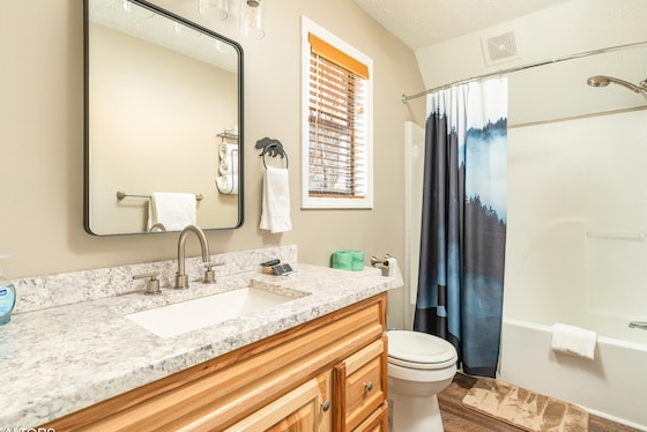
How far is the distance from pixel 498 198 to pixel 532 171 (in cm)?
100

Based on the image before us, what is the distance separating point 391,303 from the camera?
2339mm

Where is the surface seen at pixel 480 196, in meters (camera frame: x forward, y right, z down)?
(2.11, 1.00, -0.12)

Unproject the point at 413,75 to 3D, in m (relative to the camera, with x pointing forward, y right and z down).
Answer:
(2.59, 0.71, -1.11)

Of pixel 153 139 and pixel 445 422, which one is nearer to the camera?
pixel 153 139

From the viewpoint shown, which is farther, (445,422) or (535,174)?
(535,174)

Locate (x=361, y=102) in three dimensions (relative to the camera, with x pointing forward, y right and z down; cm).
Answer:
(209, 24, -73)

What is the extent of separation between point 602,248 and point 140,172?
307 centimetres

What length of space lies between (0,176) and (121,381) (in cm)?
67

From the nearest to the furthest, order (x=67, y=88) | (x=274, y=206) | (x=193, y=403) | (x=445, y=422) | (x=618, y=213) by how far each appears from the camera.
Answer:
(x=193, y=403) < (x=67, y=88) < (x=274, y=206) < (x=445, y=422) < (x=618, y=213)

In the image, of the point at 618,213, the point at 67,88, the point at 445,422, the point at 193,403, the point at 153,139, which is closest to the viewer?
the point at 193,403

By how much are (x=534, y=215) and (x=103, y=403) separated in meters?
3.10

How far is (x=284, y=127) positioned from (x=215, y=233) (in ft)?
2.02

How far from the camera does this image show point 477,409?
1.98 metres

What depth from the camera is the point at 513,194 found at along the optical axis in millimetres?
2863

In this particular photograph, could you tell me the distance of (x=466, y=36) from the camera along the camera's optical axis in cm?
231

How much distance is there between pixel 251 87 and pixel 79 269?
946mm

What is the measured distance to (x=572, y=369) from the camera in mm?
2011

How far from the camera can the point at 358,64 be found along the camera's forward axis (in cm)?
202

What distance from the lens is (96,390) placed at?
1.65 feet

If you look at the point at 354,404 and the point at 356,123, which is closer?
the point at 354,404

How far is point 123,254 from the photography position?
3.42 ft

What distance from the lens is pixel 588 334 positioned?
195 centimetres
